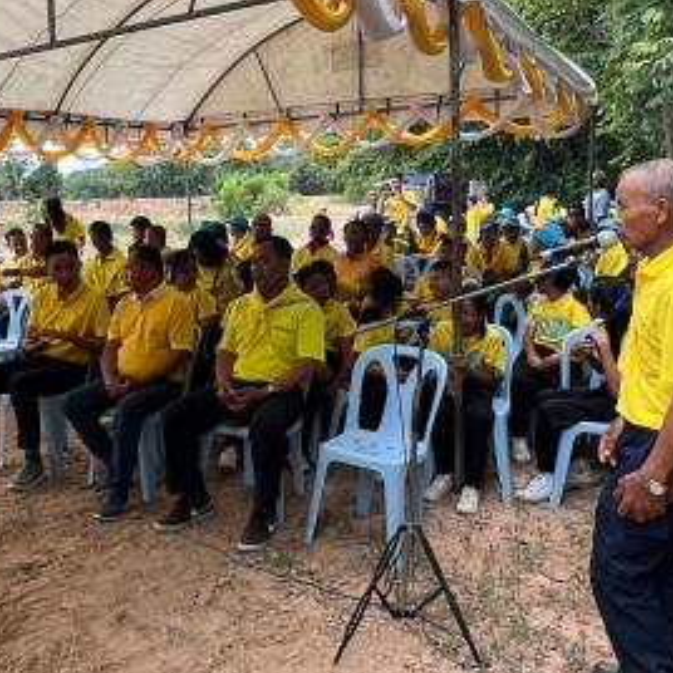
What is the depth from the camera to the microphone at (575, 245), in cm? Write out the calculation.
Opposite edges: (542, 257), (618, 236)
Physical span parallel to the image plane ≈ 23.3 cm
Apparent span = √((618 - 542)² + (257 - 236)²) = 79 px
Focal length ≈ 830 px
Depth = focal length × physical span / apparent span = 830 × 23.3 / 79 = 244.8 cm
